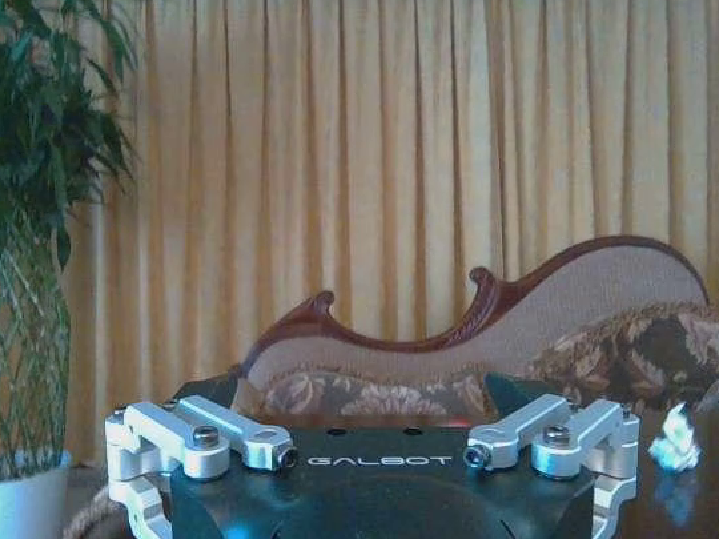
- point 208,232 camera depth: 235.4 centimetres
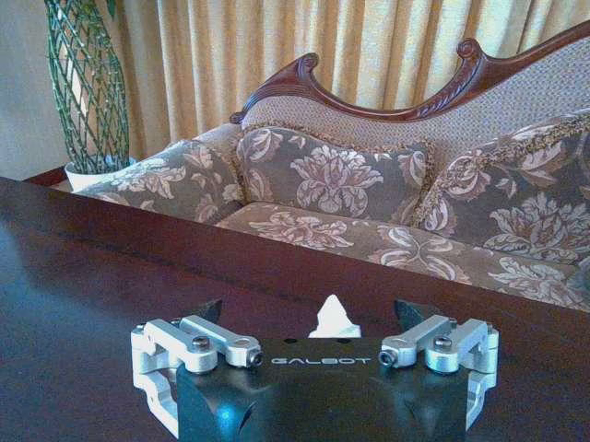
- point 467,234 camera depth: 110.1 centimetres
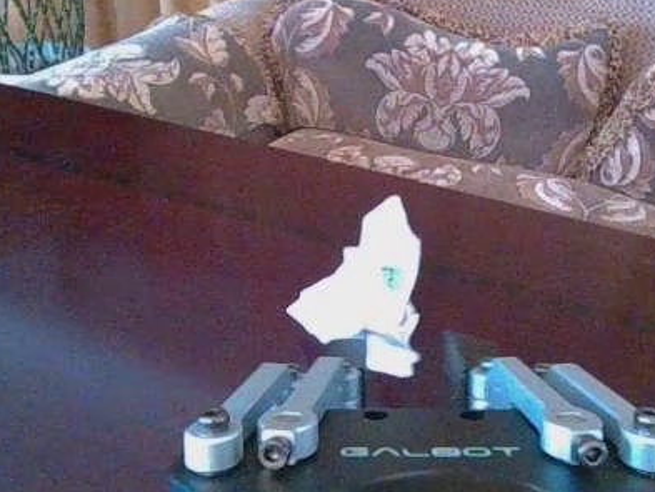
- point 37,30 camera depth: 193.5 centimetres
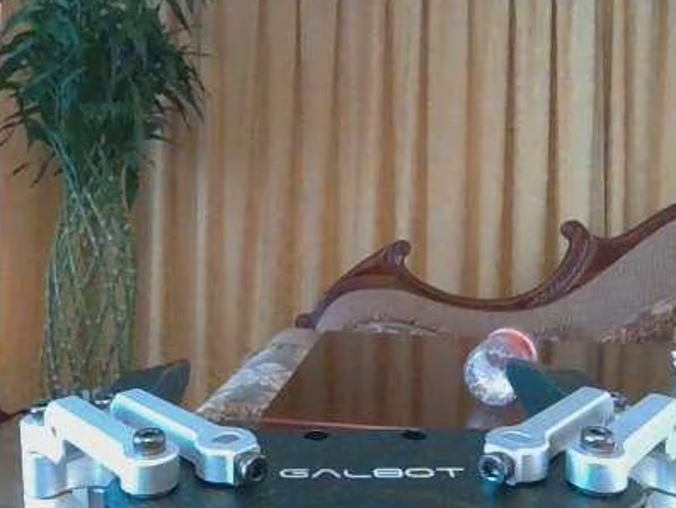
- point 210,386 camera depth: 282.2 centimetres
